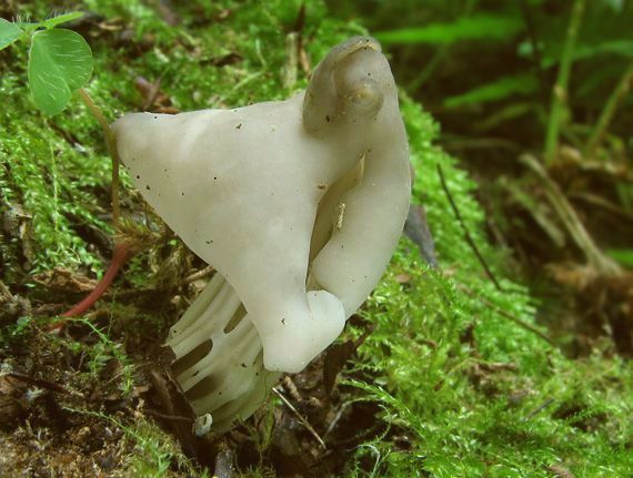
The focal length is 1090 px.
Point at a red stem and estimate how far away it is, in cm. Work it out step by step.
Position in the image: (104, 282)
Opposite edges: (73, 316), (129, 244)
Span in pixels = sqrt((129 - 73)^2 + (316 - 244)^2) = 91 px
Real span: about 1.4 cm
Depth = focal length * real span / span in pixels = 1090 * 1.4 / 91 = 16.8 cm
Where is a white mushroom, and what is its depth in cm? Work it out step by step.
Position in the image: (277, 221)
Opposite edges: (200, 414), (353, 38)
Span in pixels = sqrt((353 - 200)^2 + (414 - 38)^2) = 406 px
Real span: about 5.4 cm
Depth = focal length * real span / span in pixels = 1090 * 5.4 / 406 = 14.5 cm
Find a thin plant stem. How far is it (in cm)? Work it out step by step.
Position in the image: (110, 150)
Opposite edges: (82, 88), (118, 223)
Span in pixels = sqrt((118 - 82)^2 + (223 - 88)^2) = 140 px
Real span: about 2.0 cm
Depth = focal length * real span / span in pixels = 1090 * 2.0 / 140 = 15.6 cm
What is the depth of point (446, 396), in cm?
19.0
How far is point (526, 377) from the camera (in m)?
0.211
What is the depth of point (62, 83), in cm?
15.5
